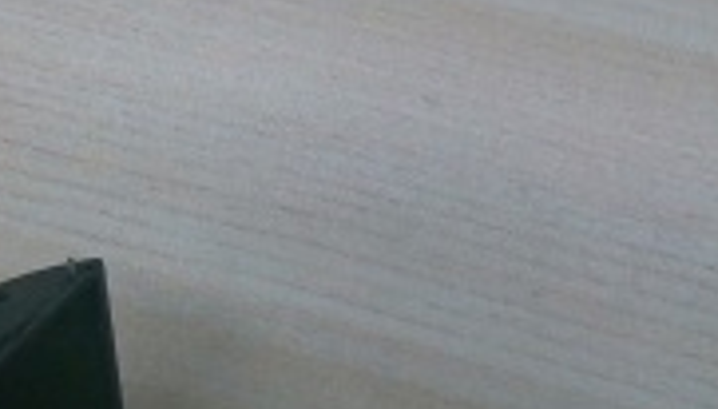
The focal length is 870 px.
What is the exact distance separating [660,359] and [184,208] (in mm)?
62

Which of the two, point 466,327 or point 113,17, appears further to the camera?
point 113,17

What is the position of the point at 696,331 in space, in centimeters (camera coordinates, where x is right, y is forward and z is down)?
(4.0, 9.9, 1.5)

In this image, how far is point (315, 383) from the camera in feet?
0.331

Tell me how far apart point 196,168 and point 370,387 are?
3.7 centimetres

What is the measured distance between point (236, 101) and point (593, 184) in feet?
0.160

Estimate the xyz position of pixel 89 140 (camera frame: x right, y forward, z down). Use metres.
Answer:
(-0.035, 0.119, -0.008)

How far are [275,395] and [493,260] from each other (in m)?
0.031

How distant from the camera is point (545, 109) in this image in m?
0.114

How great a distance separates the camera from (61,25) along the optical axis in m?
0.128

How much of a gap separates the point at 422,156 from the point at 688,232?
3.5 cm

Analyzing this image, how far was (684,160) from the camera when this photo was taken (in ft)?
0.356

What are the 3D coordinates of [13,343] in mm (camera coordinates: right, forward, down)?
(-26, 69, 11)

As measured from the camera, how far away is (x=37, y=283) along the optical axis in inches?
3.09

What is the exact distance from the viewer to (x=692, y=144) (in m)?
0.110

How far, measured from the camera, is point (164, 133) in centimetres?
11.8

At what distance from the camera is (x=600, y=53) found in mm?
117

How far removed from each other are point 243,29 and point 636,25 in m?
0.055

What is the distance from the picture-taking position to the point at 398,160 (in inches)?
4.44

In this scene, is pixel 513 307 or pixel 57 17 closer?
pixel 513 307
